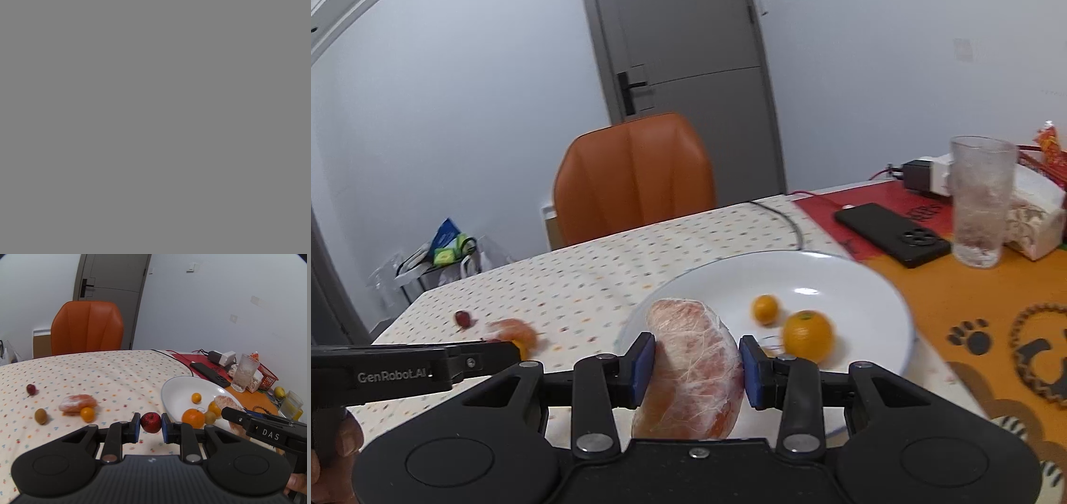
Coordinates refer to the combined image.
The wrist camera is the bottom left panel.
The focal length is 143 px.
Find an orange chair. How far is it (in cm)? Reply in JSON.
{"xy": [87, 328], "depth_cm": 83.5}
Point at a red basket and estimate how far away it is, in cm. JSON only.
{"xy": [266, 375], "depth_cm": 47.0}
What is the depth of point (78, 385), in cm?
30.1
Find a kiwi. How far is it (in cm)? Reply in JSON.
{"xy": [40, 416], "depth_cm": 18.3}
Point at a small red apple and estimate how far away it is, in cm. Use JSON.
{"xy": [151, 422], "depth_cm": 13.5}
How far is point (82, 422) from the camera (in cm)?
22.2
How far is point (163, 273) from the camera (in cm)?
123.8
